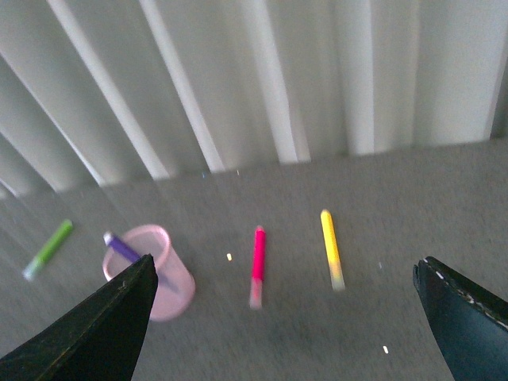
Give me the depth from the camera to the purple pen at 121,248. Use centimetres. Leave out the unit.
39
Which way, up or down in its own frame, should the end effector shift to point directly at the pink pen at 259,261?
down
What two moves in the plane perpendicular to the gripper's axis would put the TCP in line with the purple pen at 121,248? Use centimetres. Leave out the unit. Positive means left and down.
+17, +19
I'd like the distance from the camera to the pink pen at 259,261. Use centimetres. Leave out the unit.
45
